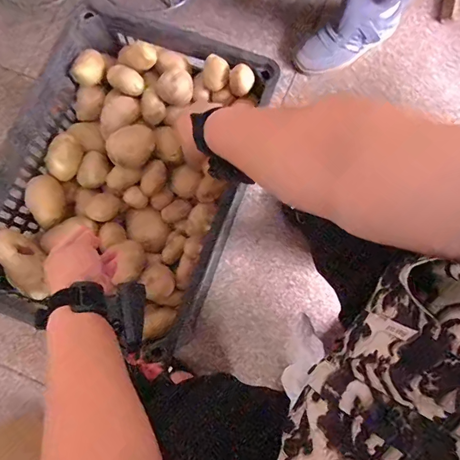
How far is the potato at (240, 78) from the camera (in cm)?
58.4
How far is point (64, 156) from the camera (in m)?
0.584
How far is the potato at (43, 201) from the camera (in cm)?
59.4
